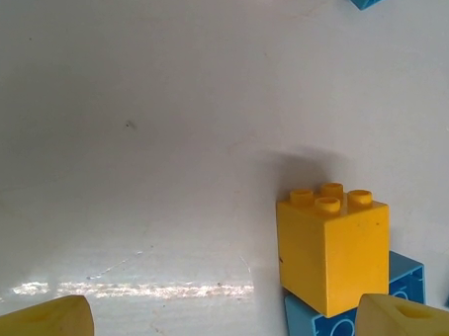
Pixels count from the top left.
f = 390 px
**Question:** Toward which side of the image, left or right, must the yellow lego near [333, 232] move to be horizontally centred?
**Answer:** left

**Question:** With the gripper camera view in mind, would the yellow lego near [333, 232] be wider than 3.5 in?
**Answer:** no

